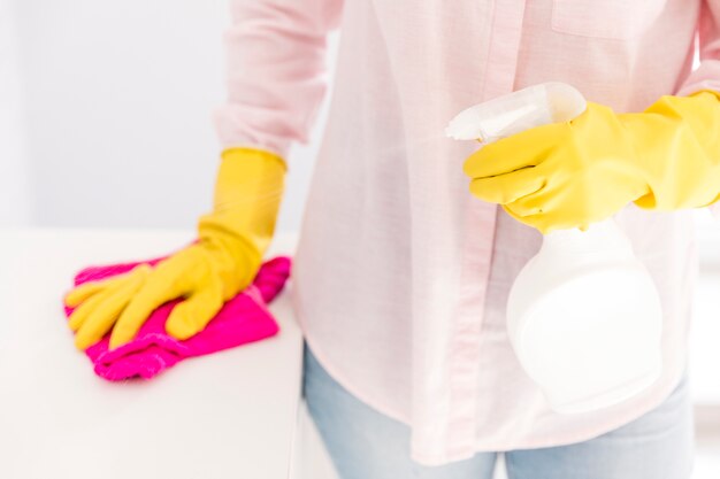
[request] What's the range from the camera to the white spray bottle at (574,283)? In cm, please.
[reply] 98.2
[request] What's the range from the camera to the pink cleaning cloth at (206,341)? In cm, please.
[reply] 119.5
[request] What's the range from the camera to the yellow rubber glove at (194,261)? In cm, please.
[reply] 123.8
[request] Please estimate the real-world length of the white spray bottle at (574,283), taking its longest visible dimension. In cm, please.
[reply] 25.1
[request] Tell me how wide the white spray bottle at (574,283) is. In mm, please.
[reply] 105
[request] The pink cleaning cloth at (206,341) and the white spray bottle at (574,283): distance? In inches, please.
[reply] 14.7
